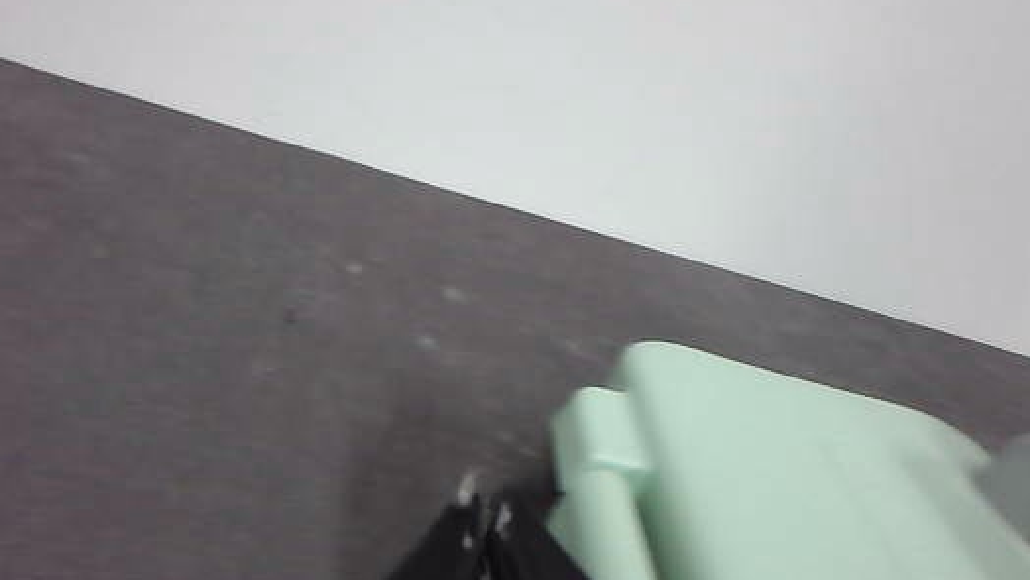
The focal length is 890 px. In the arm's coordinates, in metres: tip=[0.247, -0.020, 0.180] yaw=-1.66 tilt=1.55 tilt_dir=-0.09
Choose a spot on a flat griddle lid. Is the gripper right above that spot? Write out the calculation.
Flat griddle lid: pixel (826, 563)
Going straight down, the gripper lands: below the picture
Gap right in the picture ≈ 0.123 m
Gap up in the picture ≈ 0.115 m
Picture right, in the arm's axes = (cos(yaw), sin(yaw)) = (cos(-1.66), sin(-1.66)) = (-0.089, -0.996)
Picture up, in the arm's axes = (-sin(yaw), cos(yaw)) = (0.996, -0.089)
Move = gap right × picture right + gap up × picture up = 0.123 × (-0.089, -0.996) + 0.115 × (0.996, -0.089) = (0.104, -0.133) m
New position = tip + move = (0.247, -0.020) + (0.104, -0.133) = (0.351, -0.153) m
Distance to move = √(0.104² + (-0.133)²) = 0.169 m
Lined up (within 0.02 m)? 0.169 ≥ 0.02, so no
